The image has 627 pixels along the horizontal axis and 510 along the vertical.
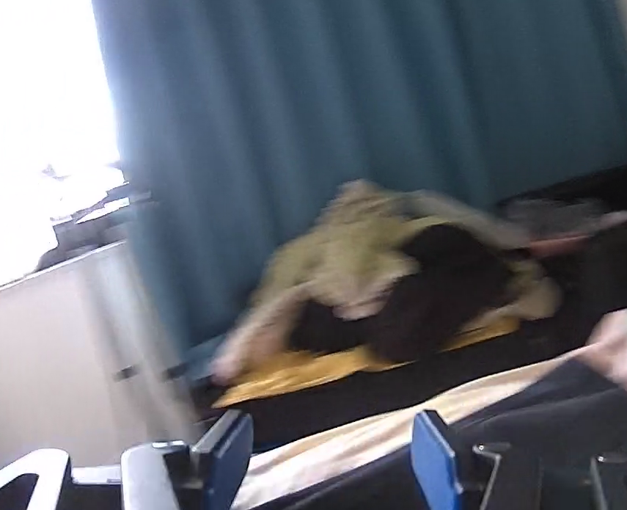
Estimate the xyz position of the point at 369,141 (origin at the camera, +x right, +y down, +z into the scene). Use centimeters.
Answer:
(15.6, -32.0, 153.3)

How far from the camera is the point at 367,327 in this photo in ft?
3.750

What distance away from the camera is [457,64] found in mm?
1465

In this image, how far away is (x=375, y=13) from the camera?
4.724 feet

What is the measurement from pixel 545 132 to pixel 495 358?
0.826 m

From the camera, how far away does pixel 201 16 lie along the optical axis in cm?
143.0

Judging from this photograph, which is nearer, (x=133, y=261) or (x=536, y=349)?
(x=536, y=349)

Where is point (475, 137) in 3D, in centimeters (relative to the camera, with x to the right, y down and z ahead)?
(45.6, -33.7, 149.4)

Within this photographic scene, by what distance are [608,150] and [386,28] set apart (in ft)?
2.609

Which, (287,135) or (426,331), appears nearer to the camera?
(426,331)

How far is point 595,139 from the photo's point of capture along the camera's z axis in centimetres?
154.9

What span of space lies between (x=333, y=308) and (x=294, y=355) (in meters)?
0.139

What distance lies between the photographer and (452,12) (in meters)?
1.464

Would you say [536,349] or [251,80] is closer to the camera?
[536,349]

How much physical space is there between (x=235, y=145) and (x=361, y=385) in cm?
76.6

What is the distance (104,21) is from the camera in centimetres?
141.9

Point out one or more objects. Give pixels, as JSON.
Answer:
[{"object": "trousers", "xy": [599, 444]}]

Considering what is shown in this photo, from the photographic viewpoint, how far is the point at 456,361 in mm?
1066
